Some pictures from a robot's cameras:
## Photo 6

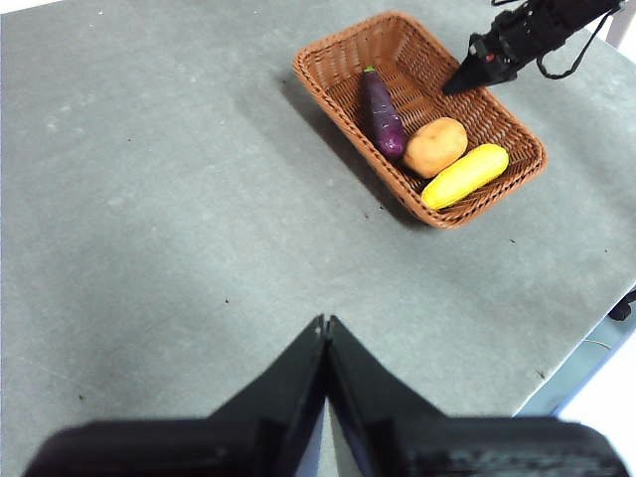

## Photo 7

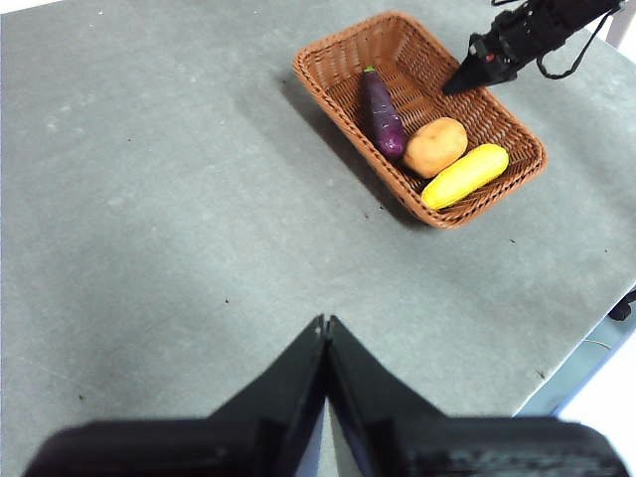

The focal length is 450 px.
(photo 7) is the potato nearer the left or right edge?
right

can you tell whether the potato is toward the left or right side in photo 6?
right

